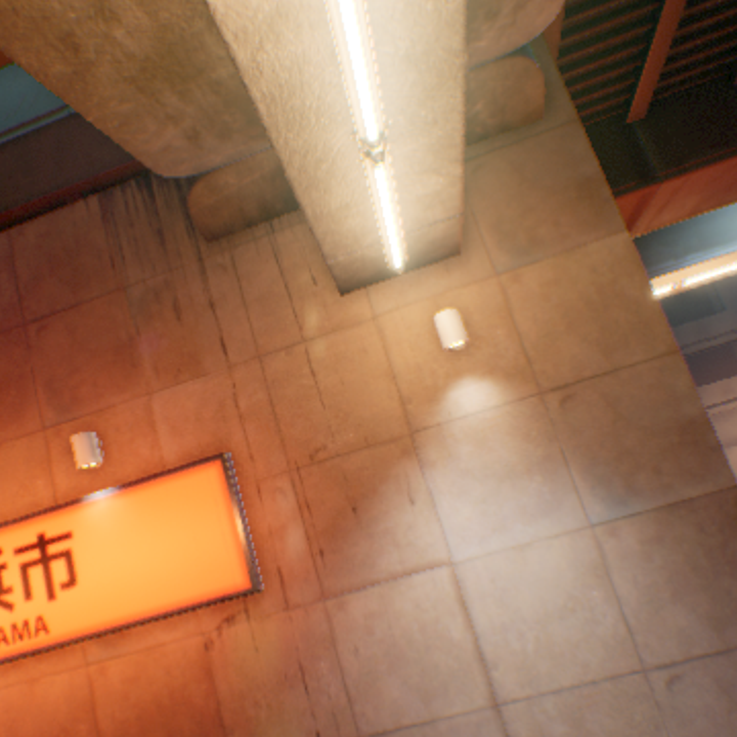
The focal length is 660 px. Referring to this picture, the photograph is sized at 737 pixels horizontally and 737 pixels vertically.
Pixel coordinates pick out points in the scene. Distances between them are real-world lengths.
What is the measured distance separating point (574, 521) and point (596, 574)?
581 mm

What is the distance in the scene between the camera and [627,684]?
6.71 m

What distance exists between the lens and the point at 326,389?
7.86 m

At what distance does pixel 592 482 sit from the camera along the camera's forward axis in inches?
285

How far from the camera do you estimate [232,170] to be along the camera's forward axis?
25.3ft

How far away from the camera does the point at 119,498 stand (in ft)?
25.0

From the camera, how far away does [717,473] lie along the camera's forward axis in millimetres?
7132

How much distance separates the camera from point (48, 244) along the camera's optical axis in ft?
29.1

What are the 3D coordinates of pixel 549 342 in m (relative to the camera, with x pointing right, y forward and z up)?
(2.00, 7.68, 0.25)

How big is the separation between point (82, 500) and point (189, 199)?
3894 millimetres

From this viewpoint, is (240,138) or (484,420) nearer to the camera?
(240,138)

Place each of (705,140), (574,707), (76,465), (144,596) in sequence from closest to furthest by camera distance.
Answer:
1. (574,707)
2. (144,596)
3. (76,465)
4. (705,140)

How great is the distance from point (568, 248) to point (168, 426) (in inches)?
205

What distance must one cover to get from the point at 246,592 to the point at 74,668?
2.42 m

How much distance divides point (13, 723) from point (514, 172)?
900 centimetres

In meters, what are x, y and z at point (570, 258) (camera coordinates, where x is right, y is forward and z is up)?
(2.26, 7.90, 1.22)

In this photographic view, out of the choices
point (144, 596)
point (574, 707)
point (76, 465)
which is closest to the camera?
point (574, 707)

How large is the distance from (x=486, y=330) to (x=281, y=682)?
4.64 metres

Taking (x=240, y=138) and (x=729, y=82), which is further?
(x=729, y=82)

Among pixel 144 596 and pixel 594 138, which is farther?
pixel 594 138

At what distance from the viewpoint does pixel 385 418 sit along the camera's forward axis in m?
7.68

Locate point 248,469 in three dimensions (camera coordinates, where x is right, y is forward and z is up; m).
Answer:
(-1.47, 7.72, -1.24)

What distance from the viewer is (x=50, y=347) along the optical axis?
8462 millimetres
